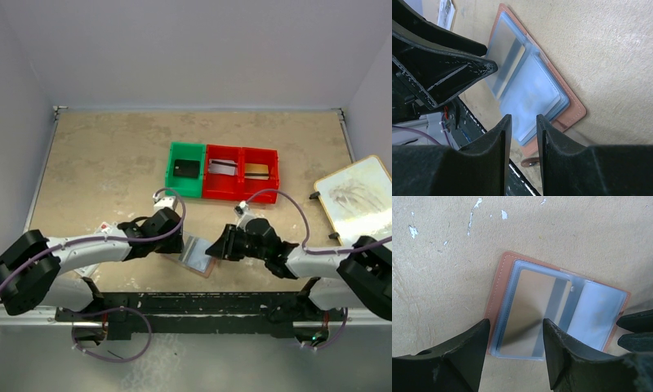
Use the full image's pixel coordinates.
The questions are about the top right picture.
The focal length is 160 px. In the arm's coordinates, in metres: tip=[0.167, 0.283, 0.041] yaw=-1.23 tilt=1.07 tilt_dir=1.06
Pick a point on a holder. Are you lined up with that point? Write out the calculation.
Holder: at (571, 108)
Going straight down, the gripper lands at: (546, 111)
Error right in the picture ≈ 0.031 m
Error up in the picture ≈ 0.008 m
Picture right, in the arm's axes = (cos(yaw), sin(yaw)) = (cos(-1.23), sin(-1.23)) = (0.334, -0.942)
Picture up, in the arm's axes = (-sin(yaw), cos(yaw)) = (0.942, 0.334)
Move = error right * picture right + error up * picture up = 0.031 * (0.334, -0.942) + 0.008 * (0.942, 0.334) = (0.018, -0.027) m
Goal = tip + move = (0.167, 0.283) + (0.018, -0.027) = (0.185, 0.256) m
Length of the move = sqrt(0.018^2 + (-0.027)^2) = 0.032 m
Lined up (within 0.02 m)? 0.032 >= 0.02, so no
